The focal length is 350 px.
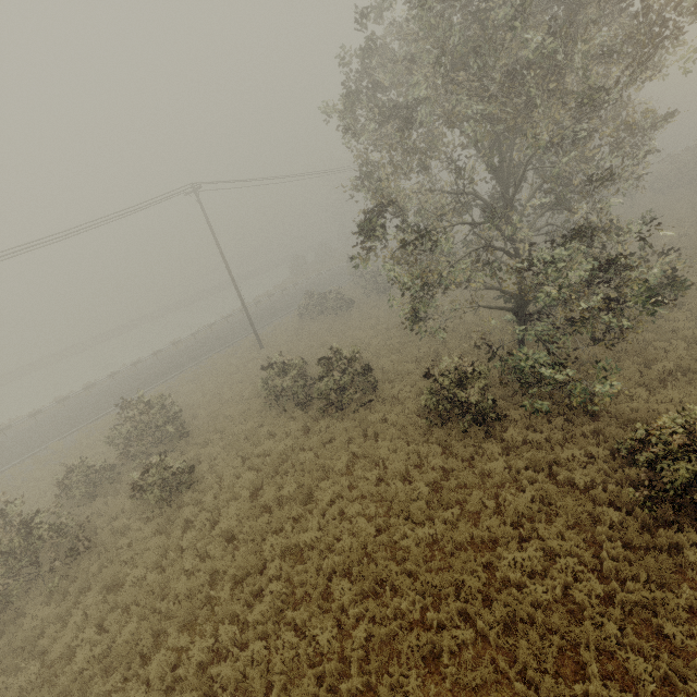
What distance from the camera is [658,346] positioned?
1320 cm

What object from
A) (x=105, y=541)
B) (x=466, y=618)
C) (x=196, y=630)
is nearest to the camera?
(x=466, y=618)

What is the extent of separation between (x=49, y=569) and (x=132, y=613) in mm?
4300

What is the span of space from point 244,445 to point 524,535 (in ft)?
37.3

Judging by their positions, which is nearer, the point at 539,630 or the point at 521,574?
the point at 539,630

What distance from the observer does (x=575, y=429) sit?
1071 cm

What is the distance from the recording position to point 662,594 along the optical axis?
644 cm

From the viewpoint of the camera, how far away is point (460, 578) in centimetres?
784

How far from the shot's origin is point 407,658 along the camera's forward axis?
7262 mm

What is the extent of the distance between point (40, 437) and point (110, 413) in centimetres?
464

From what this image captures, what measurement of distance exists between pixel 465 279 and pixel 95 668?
47.8ft

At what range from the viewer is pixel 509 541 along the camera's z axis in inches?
338

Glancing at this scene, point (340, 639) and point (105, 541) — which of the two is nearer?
point (340, 639)

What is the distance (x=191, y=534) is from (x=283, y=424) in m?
5.72

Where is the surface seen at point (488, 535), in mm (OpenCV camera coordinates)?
(3576, 4773, 8906)

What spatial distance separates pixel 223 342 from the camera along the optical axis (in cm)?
3184

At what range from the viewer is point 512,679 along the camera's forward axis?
6.39 metres

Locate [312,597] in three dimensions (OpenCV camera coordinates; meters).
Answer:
(-0.94, 6.43, 9.00)

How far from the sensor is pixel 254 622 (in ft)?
29.0

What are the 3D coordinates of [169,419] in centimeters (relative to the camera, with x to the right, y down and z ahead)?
(-864, 344, 1681)

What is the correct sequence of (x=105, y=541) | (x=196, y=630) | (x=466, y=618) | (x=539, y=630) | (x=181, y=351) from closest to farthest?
(x=539, y=630) → (x=466, y=618) → (x=196, y=630) → (x=105, y=541) → (x=181, y=351)

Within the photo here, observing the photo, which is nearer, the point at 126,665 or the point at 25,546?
the point at 126,665
